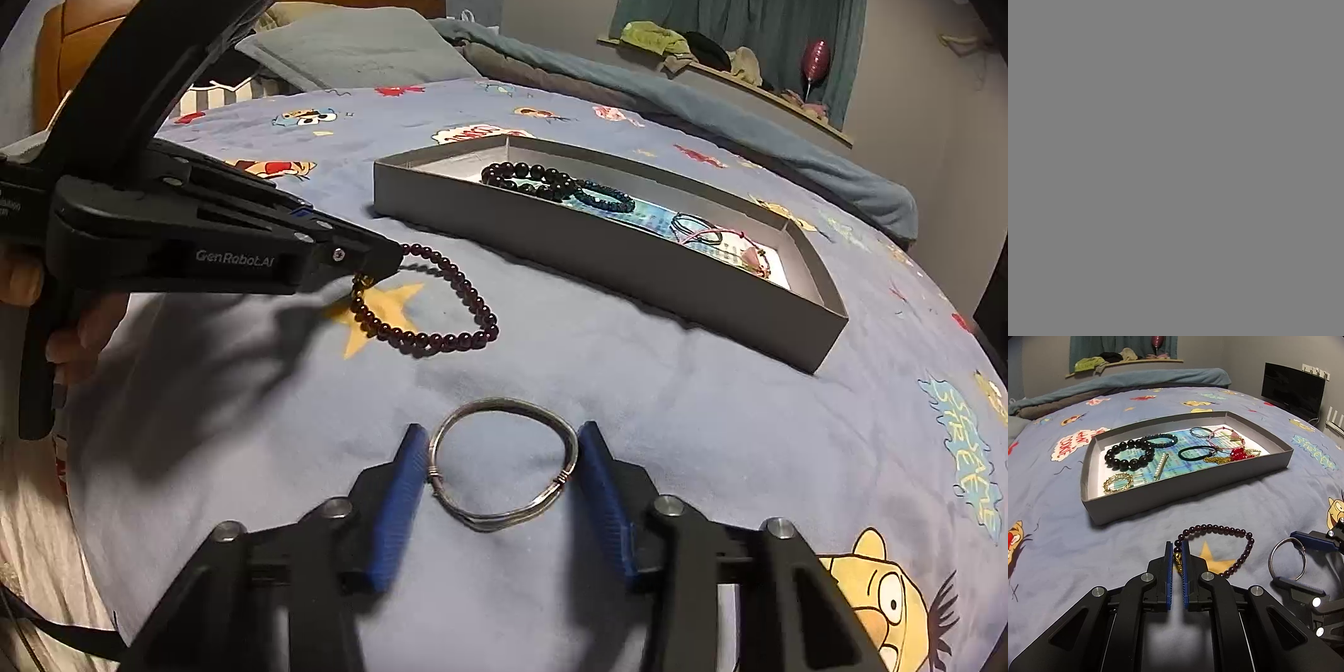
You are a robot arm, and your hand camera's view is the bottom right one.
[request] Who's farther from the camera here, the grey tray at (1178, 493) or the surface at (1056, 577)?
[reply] grey tray at (1178, 493)
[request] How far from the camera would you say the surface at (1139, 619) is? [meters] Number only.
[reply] 0.049
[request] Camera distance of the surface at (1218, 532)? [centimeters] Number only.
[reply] 14.0
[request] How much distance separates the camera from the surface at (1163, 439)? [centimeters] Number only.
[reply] 27.5
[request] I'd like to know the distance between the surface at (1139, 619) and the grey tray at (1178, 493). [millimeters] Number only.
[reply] 126
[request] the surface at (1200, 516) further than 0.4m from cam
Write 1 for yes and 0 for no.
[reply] 0
